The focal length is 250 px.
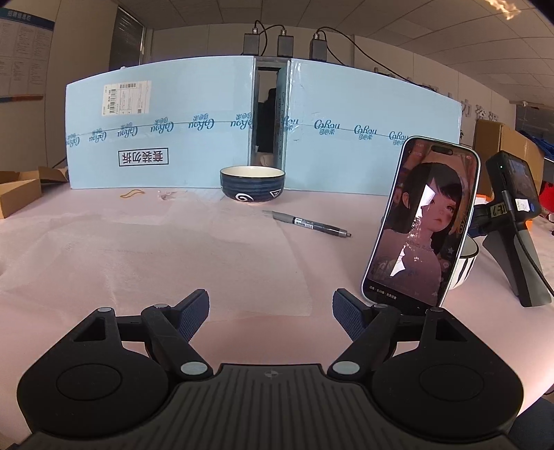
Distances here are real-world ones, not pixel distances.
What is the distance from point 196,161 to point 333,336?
449 mm

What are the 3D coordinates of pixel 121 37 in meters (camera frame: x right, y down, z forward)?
(-2.030, -2.684, 2.359)

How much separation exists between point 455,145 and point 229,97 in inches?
16.53

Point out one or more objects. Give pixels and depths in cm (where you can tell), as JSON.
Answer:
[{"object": "dark bowl", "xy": [253, 183], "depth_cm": 40.1}, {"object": "phone", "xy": [420, 222], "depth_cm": 18.4}, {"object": "pen", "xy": [308, 224], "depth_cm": 35.0}, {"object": "rubber band", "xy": [131, 193]}]

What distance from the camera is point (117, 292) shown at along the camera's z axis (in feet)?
0.65

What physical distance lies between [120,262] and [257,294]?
0.502 feet

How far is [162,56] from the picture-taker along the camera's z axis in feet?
11.00

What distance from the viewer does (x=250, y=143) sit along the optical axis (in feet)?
1.63

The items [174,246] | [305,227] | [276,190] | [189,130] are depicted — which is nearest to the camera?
[174,246]

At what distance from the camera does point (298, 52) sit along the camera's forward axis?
349.2 cm

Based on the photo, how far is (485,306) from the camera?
186 mm

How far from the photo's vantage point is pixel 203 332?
17.0 cm

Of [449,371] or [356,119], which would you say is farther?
[356,119]

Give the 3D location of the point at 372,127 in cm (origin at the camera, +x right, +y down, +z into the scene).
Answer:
(22.4, -22.5, 49.7)

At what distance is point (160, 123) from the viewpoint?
0.48 metres

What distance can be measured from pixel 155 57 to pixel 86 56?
75.03 inches

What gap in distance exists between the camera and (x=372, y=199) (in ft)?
1.70

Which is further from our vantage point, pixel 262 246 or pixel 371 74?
pixel 371 74
